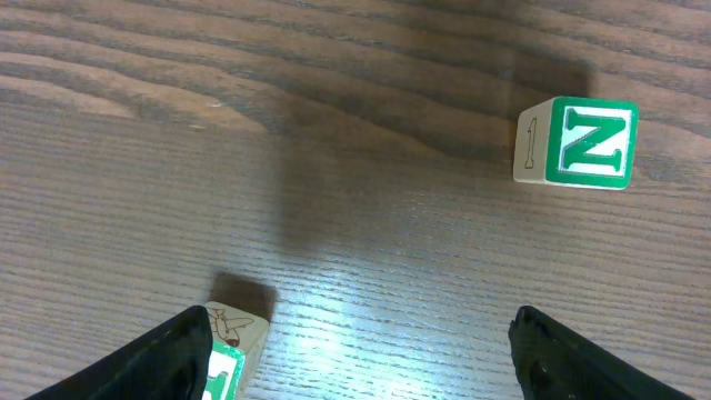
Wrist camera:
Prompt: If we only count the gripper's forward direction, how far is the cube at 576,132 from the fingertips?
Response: Approx. 4.8 cm.

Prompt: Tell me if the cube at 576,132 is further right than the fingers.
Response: Yes.

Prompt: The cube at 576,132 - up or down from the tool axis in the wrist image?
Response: Up.

